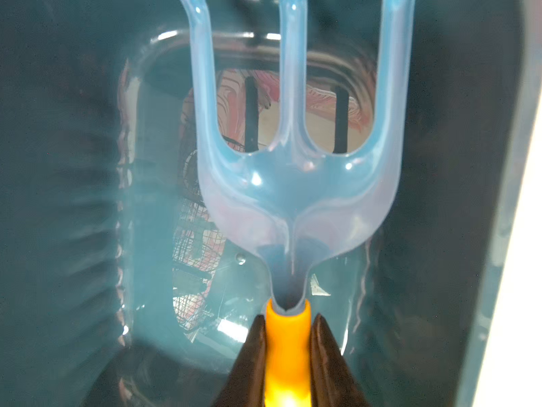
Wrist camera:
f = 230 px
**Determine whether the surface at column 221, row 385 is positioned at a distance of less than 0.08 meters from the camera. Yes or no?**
No

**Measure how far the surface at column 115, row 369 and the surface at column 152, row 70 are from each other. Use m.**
0.173

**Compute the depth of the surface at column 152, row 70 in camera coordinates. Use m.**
0.119

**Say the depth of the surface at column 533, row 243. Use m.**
0.112

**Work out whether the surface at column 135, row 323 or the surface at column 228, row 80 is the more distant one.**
surface at column 135, row 323

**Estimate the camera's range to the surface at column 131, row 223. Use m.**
0.137

